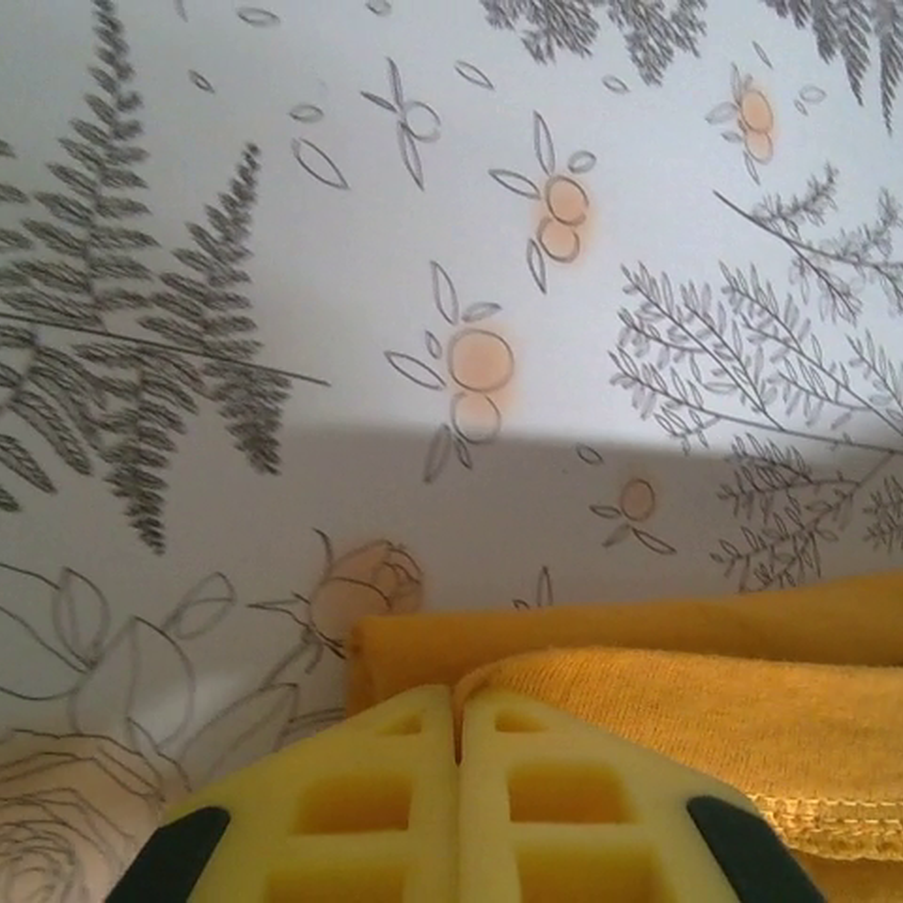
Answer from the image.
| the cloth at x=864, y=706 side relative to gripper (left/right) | right |
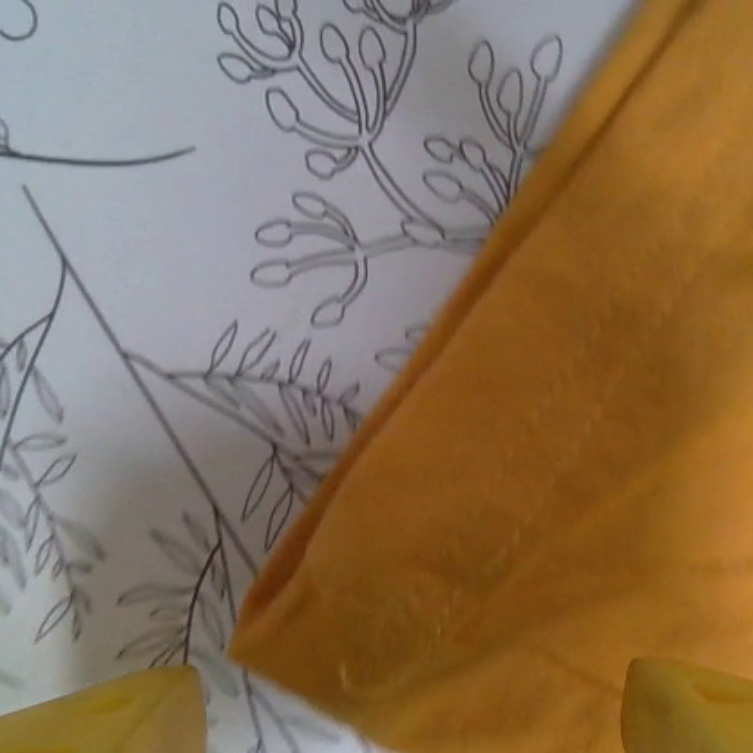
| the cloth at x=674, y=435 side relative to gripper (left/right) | right |
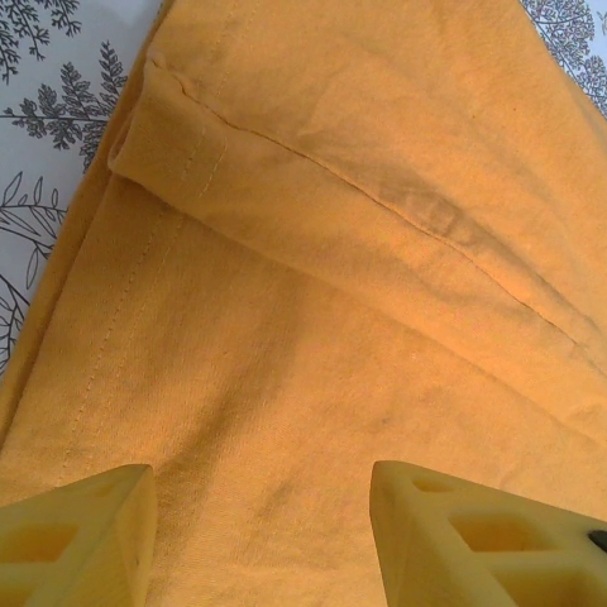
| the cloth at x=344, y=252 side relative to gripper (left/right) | right |
